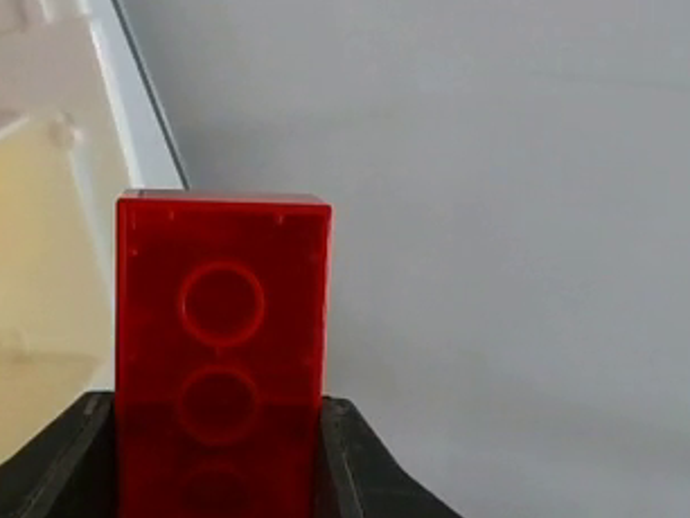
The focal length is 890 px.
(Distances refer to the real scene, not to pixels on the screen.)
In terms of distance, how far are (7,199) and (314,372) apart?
17.4cm

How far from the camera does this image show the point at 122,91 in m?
0.454

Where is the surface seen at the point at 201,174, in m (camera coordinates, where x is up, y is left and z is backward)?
(0.057, 0.097, -0.594)

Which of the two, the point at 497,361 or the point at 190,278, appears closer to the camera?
the point at 190,278

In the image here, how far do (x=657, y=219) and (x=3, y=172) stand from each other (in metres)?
0.421

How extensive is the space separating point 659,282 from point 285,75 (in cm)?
27.5

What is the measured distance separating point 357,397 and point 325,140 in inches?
9.44

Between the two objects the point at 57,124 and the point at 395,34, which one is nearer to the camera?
the point at 57,124

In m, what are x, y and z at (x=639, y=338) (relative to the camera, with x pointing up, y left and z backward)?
(-0.056, -0.200, -0.631)

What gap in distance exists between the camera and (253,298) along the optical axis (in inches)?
5.19

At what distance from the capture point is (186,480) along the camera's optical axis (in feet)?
0.438

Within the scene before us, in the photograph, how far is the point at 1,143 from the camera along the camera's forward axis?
26.3cm

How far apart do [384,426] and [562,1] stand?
37.5 centimetres

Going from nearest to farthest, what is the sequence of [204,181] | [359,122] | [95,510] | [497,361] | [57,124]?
[95,510]
[57,124]
[359,122]
[204,181]
[497,361]

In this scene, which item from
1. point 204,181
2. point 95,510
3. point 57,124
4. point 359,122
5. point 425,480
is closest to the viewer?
point 95,510

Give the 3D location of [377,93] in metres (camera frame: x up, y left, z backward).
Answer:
(0.098, -0.018, -0.540)

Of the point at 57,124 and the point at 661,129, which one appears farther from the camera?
the point at 661,129

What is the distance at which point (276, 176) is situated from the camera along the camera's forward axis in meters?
0.588

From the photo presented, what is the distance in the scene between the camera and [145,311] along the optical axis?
0.425ft

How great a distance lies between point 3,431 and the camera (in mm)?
262

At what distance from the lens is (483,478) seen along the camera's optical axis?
0.756 metres

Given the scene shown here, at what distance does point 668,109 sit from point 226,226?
44.5 cm

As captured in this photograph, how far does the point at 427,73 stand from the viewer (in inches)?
20.78
